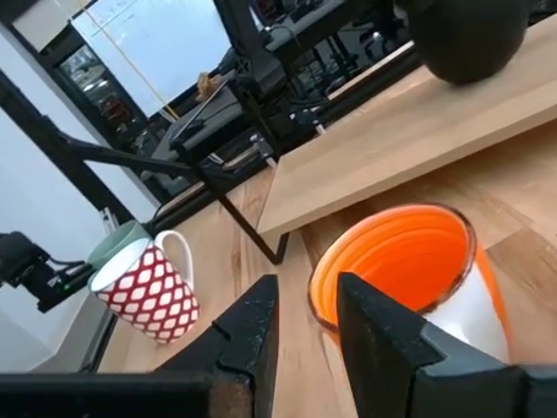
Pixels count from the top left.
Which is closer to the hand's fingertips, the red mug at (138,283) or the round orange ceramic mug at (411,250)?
round orange ceramic mug

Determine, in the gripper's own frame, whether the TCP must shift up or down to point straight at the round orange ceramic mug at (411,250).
down

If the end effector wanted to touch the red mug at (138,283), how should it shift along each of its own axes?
left by 0.149 m, down by 0.150 m and forward by 0.269 m

